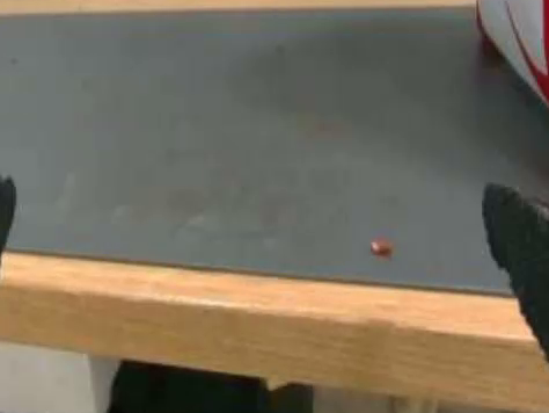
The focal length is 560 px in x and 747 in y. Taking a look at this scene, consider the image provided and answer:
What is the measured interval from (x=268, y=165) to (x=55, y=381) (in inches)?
39.63

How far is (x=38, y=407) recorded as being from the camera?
117.7cm

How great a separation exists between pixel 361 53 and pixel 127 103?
18.5cm

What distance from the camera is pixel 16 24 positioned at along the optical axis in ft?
1.86

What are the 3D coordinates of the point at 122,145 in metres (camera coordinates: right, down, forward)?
(-0.090, -0.027, 0.322)

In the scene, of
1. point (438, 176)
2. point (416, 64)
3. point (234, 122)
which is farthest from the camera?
point (416, 64)

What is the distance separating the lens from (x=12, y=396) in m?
1.18

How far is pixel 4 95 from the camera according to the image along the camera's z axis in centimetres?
39.6

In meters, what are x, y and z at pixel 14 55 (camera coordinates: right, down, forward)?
(-0.233, -0.102, 0.479)

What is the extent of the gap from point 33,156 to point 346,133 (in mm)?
182

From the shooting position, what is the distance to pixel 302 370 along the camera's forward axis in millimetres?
225

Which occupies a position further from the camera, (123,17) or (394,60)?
(123,17)

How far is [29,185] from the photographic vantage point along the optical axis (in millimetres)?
286

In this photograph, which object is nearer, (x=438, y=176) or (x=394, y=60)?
(x=438, y=176)

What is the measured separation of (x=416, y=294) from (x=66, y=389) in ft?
3.55

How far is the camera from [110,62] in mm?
450

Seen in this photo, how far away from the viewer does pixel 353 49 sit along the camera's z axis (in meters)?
0.46

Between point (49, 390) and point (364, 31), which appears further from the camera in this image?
point (49, 390)

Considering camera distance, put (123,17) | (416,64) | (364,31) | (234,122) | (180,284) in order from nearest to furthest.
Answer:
(180,284)
(234,122)
(416,64)
(364,31)
(123,17)

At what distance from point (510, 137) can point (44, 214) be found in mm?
247

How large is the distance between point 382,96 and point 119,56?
22.2 centimetres

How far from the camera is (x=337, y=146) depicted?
1.036 feet

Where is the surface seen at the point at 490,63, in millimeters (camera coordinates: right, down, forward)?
(151, -77, 419)
